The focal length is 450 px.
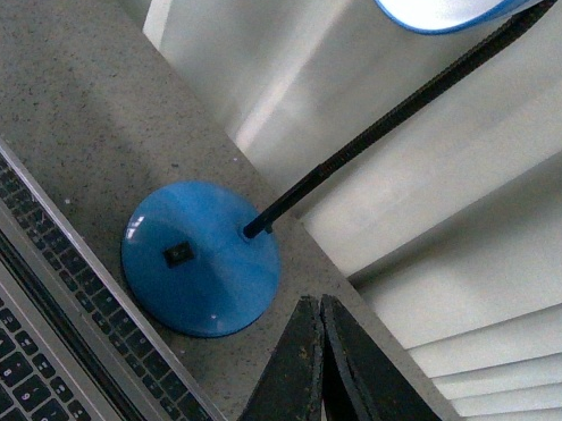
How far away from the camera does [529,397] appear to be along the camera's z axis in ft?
1.250

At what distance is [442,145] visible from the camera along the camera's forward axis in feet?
1.062

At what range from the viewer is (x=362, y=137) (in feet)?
0.916

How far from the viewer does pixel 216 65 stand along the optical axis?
48.3 centimetres

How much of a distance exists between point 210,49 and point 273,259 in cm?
23.1

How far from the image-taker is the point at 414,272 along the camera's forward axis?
1.379 ft

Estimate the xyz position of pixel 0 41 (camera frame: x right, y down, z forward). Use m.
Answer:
(-0.249, -0.150, 0.391)

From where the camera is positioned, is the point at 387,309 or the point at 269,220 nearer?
the point at 269,220

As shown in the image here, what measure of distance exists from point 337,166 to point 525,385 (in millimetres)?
252

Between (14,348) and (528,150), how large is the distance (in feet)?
1.153

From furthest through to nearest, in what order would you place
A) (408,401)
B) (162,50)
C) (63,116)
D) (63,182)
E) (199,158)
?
(162,50)
(199,158)
(63,116)
(63,182)
(408,401)

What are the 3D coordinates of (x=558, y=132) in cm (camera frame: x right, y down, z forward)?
(16.6, -4.7, 27.3)

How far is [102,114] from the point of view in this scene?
1.336ft

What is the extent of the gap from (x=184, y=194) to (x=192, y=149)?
6.8 centimetres

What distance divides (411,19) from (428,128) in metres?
0.193

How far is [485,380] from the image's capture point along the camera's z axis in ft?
1.323

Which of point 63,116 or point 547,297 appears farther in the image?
point 63,116

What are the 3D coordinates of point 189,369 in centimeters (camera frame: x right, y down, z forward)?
(-6.9, 11.9, 33.7)

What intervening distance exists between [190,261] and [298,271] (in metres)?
0.118

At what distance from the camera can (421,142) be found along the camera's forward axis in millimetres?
341

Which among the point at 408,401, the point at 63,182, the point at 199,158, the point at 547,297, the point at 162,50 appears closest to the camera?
the point at 408,401

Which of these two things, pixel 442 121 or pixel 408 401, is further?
pixel 442 121

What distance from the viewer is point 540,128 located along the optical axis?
27.6cm
